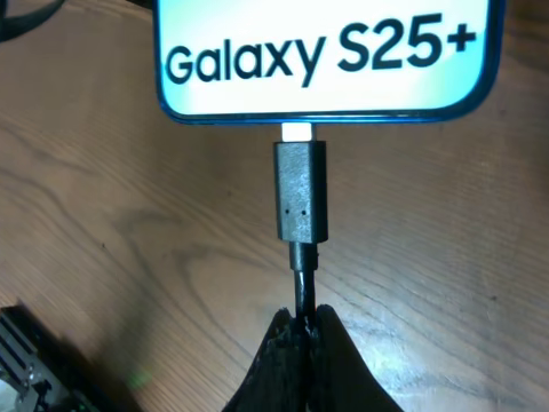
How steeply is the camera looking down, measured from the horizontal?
Approx. 58 degrees.
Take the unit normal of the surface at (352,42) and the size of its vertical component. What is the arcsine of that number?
Approx. 74 degrees.
